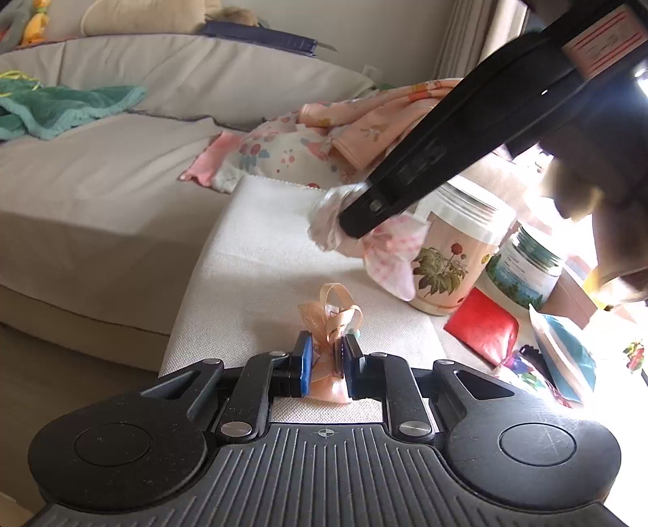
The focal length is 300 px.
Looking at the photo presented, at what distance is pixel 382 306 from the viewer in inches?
8.91

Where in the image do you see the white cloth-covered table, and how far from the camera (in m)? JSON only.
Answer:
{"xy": [251, 258], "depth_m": 0.225}

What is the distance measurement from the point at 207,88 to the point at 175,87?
0.343ft

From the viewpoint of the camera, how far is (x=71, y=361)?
492 millimetres

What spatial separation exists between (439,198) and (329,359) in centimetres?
14.1

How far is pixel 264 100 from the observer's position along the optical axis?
0.791m

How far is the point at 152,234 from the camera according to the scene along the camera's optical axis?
352mm

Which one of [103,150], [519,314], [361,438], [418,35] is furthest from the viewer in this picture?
[418,35]

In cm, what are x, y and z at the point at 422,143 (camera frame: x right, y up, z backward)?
(2.6, 3.4, -7.4)

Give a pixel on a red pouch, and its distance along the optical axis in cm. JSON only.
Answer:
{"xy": [482, 324], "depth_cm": 24.3}

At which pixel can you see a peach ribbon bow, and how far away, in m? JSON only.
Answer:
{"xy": [335, 315], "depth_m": 0.152}

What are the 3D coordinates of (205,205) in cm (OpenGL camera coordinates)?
(-17.4, 9.1, -41.4)

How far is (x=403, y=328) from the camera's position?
213 mm

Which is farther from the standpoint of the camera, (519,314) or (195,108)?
(195,108)

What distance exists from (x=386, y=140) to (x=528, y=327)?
324 mm

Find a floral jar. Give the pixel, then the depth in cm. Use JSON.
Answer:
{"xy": [450, 258], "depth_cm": 20.9}

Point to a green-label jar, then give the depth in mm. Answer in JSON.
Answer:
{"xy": [522, 272], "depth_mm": 261}

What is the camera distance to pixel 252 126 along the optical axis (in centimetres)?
82.0

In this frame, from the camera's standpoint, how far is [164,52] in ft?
2.137

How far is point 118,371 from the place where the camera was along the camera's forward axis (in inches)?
21.08

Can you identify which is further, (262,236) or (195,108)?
(195,108)

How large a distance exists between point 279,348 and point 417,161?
12.6 centimetres
